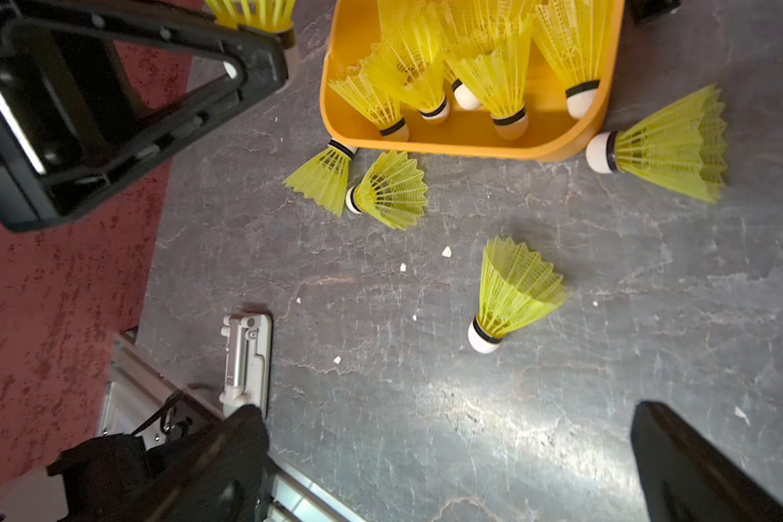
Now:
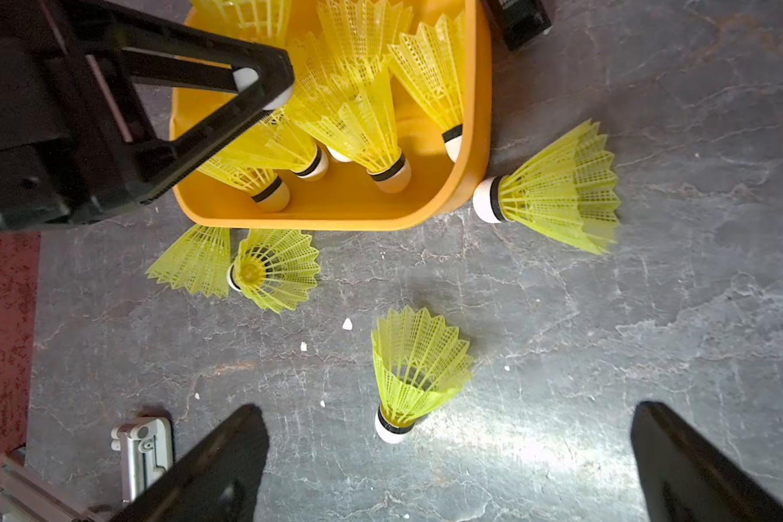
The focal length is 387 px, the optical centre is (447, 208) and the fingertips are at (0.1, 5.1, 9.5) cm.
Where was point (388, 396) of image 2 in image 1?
[488, 304]
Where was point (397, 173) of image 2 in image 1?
[516, 122]
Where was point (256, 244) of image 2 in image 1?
[376, 173]
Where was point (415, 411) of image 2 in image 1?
[512, 322]
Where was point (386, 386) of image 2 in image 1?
[485, 297]
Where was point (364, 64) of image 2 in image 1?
[504, 22]
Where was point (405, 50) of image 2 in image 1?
[551, 10]
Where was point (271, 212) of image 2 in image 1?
[401, 141]
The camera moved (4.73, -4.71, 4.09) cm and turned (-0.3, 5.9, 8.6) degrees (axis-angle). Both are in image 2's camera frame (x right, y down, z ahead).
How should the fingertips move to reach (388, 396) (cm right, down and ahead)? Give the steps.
Match in image 1: (488, 304)
Lens distortion: small
Without the rotation = (488, 304) rotated by (0.3, -5.9, -8.6) degrees = (462, 297)
Parallax in y = 297 - 396 = -99 px
Pixels from centre = 297 - 208 = 89 px
Depth = (focal length × move down - pixels from centre × move ahead) / parallax = (387 × (-4.71) - 89 × 4.09) / (-99) = (-1822.77 - 364.01) / (-99) = -2186.78 / (-99) = 22.1 cm
Right of the camera ≈ -3.3 cm
Down from the camera ≈ 10.0 cm
From the fingertips = (right, down, depth) - fingertips = (-3.3, 10.0, 22.1) - (0.1, 5.1, 9.5) = (-3.4, 4.9, 12.6) cm
Is that point where the fingertips would close? no
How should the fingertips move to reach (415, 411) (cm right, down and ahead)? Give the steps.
Match in image 1: (512, 322)
Lens distortion: small
Without the rotation = (512, 322) rotated by (0.3, -5.9, -8.6) degrees = (487, 310)
Parallax in y = 310 - 411 = -101 px
Pixels from centre = 310 - 208 = 102 px
Depth = (focal length × move down - pixels from centre × move ahead) / parallax = (387 × (-4.71) - 102 × 4.09) / (-101) = (-1822.77 - 417.18) / (-101) = -2239.95 / (-101) = 22.2 cm
Right of the camera ≈ -1.9 cm
Down from the camera ≈ 10.9 cm
From the fingertips = (right, down, depth) - fingertips = (-1.9, 10.9, 22.2) - (0.1, 5.1, 9.5) = (-2.0, 5.8, 12.7) cm
Is that point where the fingertips would close? no
